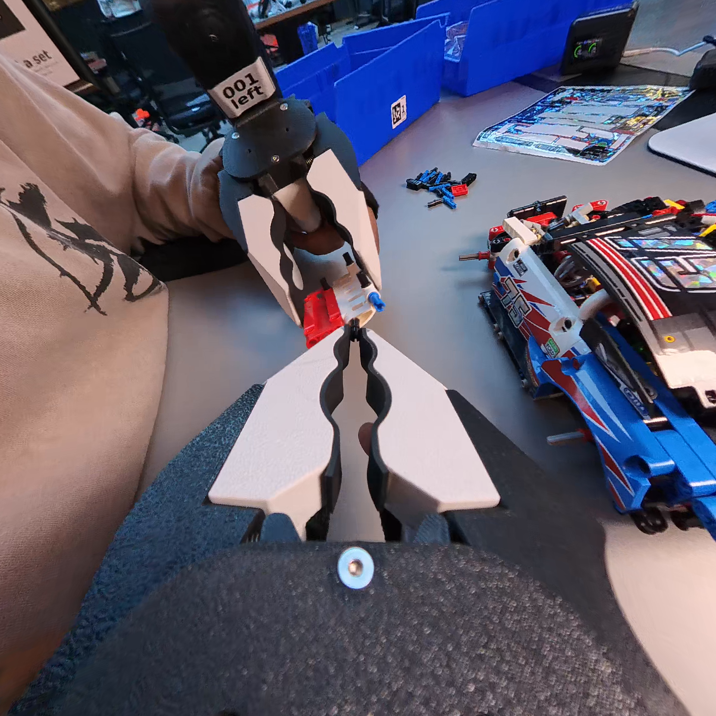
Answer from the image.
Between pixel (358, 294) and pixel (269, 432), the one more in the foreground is pixel (269, 432).
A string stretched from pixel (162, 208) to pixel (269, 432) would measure 38.1 cm.
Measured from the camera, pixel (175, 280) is 36.8 cm away.
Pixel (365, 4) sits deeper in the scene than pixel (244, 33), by 390.2 cm.
